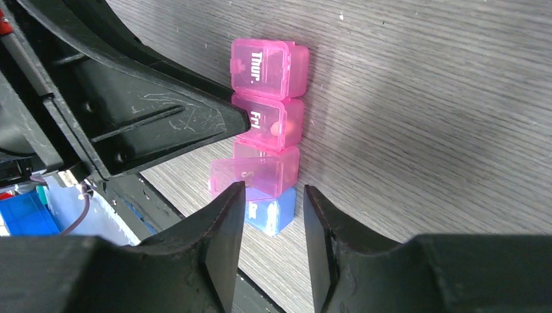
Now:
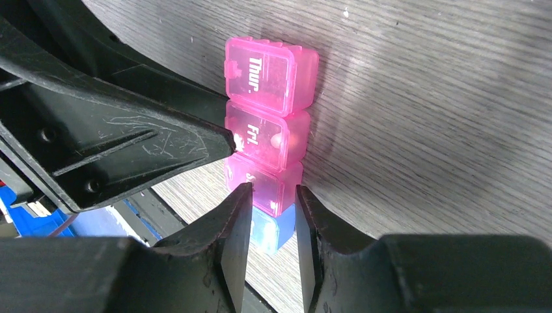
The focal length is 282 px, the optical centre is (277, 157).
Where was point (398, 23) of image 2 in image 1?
[383, 22]
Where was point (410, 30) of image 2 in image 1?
[394, 28]
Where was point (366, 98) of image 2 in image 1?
[359, 87]
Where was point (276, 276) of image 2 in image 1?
[278, 266]
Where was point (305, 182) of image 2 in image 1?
[304, 167]
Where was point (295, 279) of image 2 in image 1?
[297, 268]
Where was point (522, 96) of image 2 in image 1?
[484, 76]
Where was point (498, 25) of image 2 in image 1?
[462, 21]
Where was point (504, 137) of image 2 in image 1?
[473, 112]
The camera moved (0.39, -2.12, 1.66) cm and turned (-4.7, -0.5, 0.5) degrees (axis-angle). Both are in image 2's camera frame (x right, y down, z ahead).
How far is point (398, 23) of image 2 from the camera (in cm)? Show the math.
Match in image 1: (383, 22)
Lens distortion: small
With the camera's turn undone = (383, 22) rotated by (4.7, 0.5, -0.5) degrees = (389, -9)
Disparity in y = -9 - 23 = -32 px
Pixels from centre = -9 - 157 = -166 px
Depth = (focal length * move down - pixels from centre * move ahead) / disparity = (282 * (-2.12) - (-166) * 1.66) / (-32) = (-597.84 - (-275.56)) / (-32) = -322.28 / (-32) = 10.1 cm
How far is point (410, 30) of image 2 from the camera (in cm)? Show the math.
Match in image 1: (394, 28)
Lens distortion: small
With the camera's turn undone = (394, 28) rotated by (4.7, 0.5, -0.5) degrees = (401, -3)
Disparity in y = -3 - 30 = -33 px
Pixels from centre = -3 - 157 = -160 px
Depth = (focal length * move down - pixels from centre * move ahead) / disparity = (282 * (-2.12) - (-160) * 1.66) / (-33) = (-597.84 - (-265.6)) / (-33) = -332.24 / (-33) = 10.1 cm
